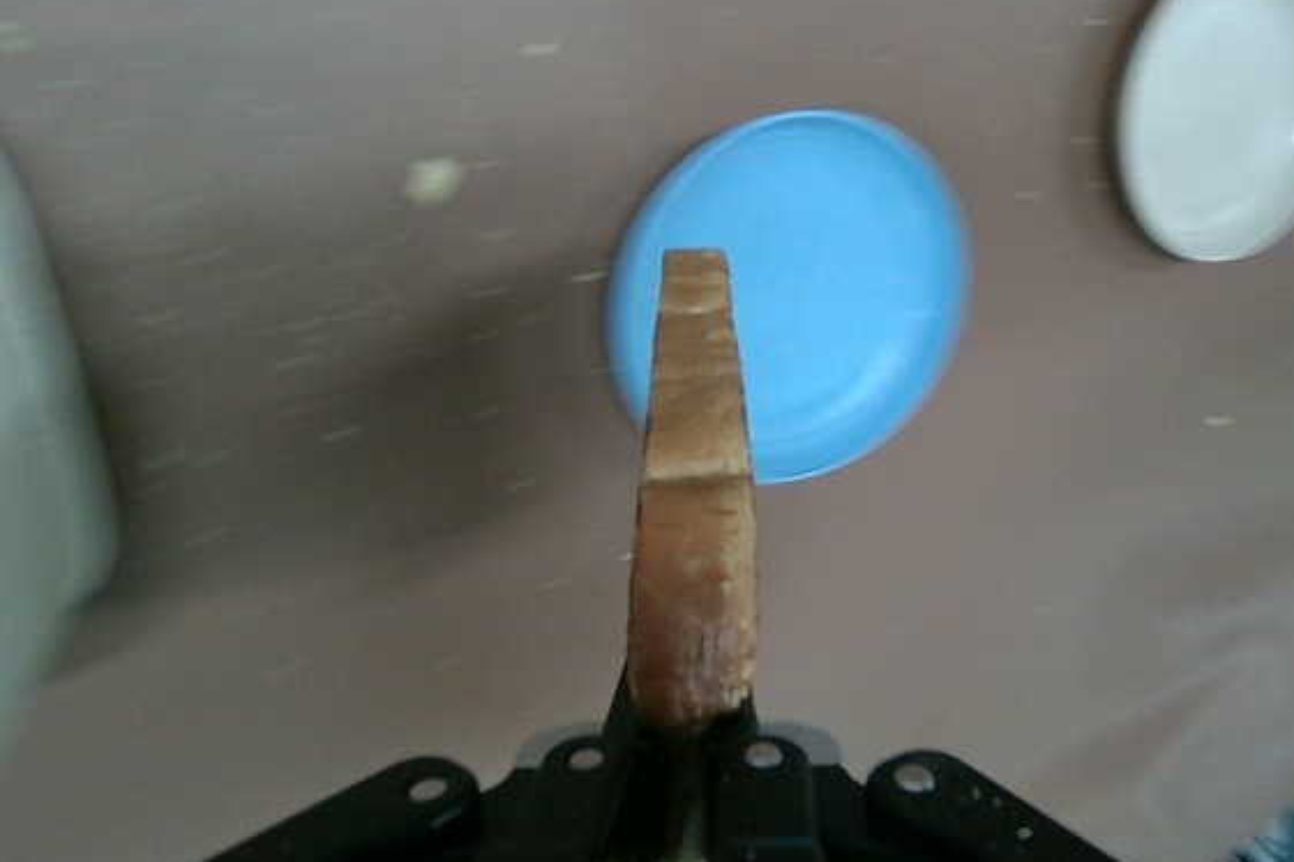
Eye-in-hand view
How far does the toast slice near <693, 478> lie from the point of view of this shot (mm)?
134 millimetres
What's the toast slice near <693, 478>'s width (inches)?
0.7 inches
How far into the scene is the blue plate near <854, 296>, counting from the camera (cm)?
50.1 centimetres
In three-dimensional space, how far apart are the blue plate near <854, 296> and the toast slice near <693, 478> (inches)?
14.8 inches
